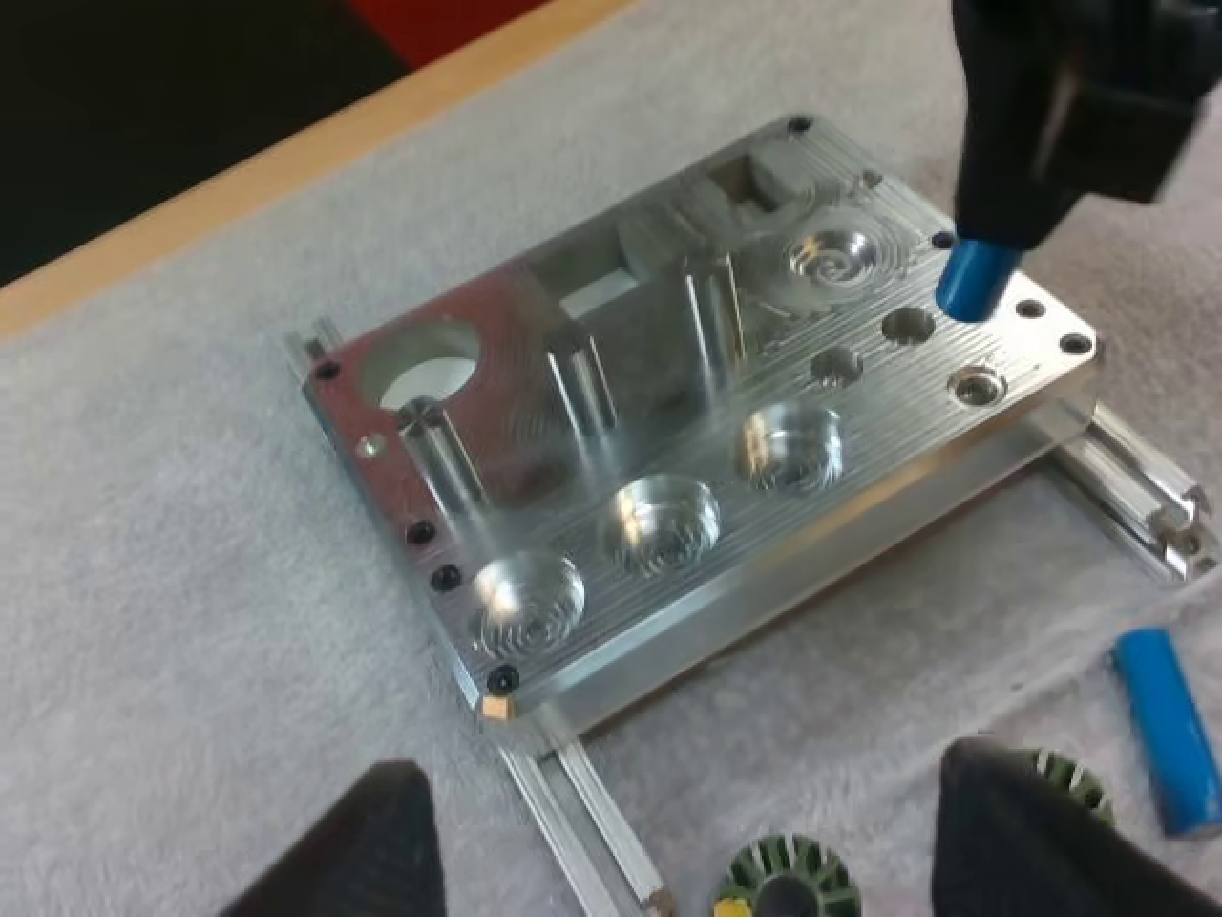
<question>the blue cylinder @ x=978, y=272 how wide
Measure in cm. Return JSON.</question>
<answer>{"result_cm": 1.6}</answer>
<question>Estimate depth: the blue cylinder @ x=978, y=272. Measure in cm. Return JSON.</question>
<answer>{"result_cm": 30.0}</answer>
